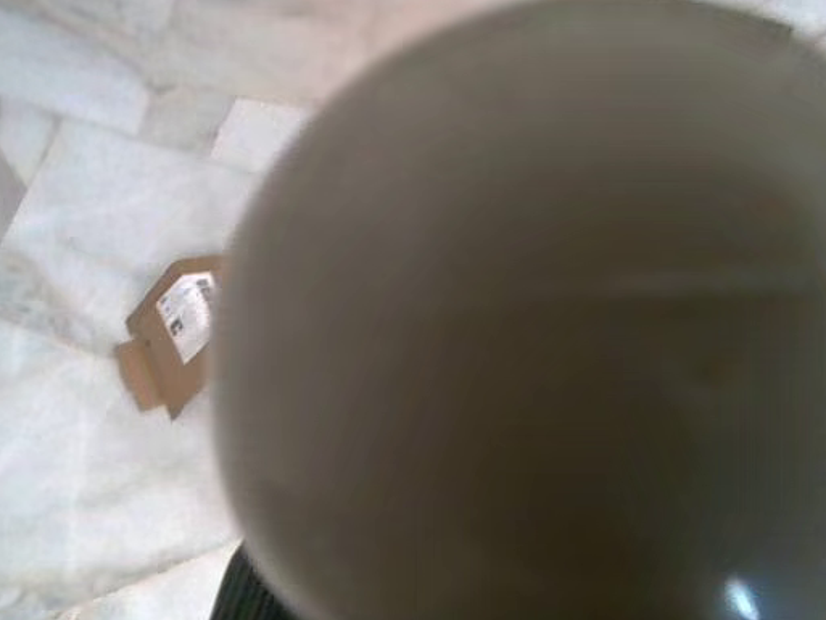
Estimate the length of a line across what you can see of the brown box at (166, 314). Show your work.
Actual size ≈ 17.6 cm
Edges: (154, 408), (174, 263)
Size in the image = sqrt((174 - 154)^2 + (408 - 263)^2) = 146 px
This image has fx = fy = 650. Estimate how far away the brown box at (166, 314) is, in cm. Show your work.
Depth = focal length * actual size / size in the image = 650 * 17.6 / 146 = 78.4 cm
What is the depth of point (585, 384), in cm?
6.3
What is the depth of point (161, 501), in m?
0.758
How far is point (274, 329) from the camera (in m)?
0.082
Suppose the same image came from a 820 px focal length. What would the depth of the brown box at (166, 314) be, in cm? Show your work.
Depth = focal length * actual size / size in the image = 820 * 17.6 / 146 = 98.8 cm
